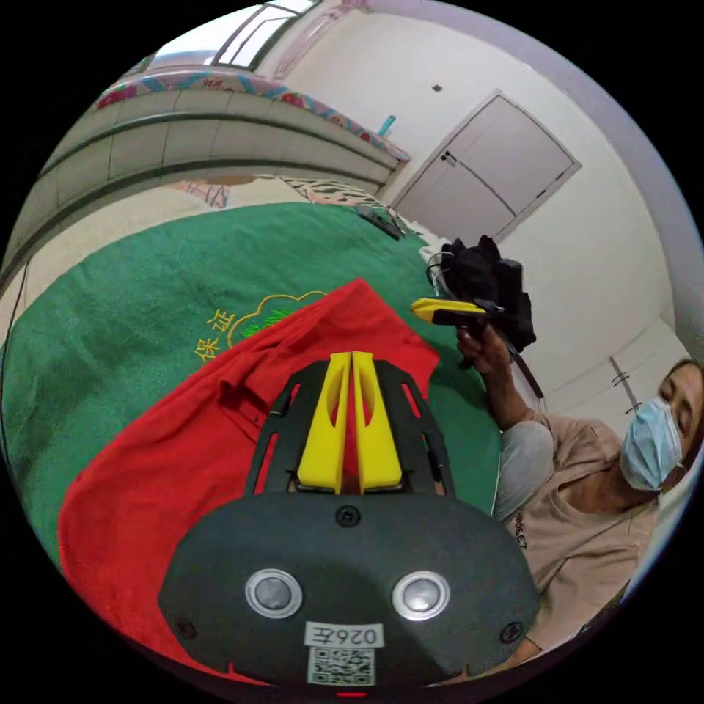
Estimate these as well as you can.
[request] Find the depth of the red pants seen at (184, 455).
[reply] About 12.8 cm
[request] When you look at this picture and think about how far things are from the camera, which would you say is nearer, the surface at (485, 312) or the surface at (172, 422)?
[reply] The surface at (172, 422)
[request] Measured from the camera, is the black bag seen at (485, 279) farther than the surface at (205, 335)? Write 1 for yes and 0 for no.
[reply] 1
[request] Compare the depth of the surface at (188, 295) and the surface at (429, 219). Which is farther?
[reply] The surface at (429, 219)
